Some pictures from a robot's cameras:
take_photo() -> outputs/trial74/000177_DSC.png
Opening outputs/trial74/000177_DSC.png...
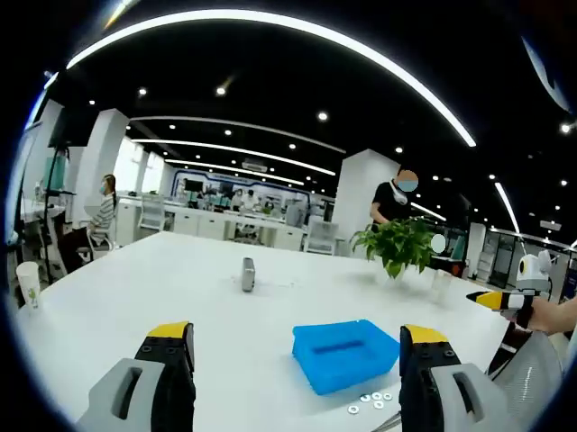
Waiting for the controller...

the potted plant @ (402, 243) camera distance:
0.66 metres
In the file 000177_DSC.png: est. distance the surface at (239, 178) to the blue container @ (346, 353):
5.74 metres
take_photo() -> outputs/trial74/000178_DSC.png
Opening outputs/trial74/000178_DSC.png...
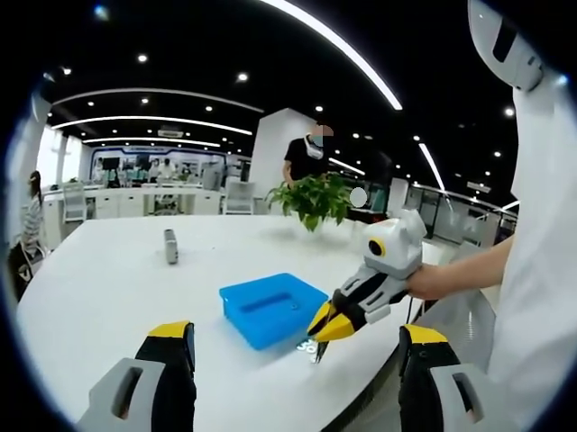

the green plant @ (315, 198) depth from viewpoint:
0.76 metres
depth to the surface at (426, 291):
0.21 metres
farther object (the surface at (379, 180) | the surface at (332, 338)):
The surface at (379, 180)
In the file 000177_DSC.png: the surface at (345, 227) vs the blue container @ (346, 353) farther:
The surface at (345, 227)
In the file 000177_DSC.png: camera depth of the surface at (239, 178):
5.37 metres
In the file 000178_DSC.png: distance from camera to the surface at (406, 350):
0.07 metres
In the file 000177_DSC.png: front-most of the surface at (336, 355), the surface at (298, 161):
The surface at (336, 355)
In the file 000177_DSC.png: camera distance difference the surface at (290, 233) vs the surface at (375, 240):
2.06 metres
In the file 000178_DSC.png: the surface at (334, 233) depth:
1.16 metres
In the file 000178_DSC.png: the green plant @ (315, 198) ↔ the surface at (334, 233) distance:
0.46 metres
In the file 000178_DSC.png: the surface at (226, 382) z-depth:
0.17 metres
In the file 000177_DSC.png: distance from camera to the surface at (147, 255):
0.52 metres
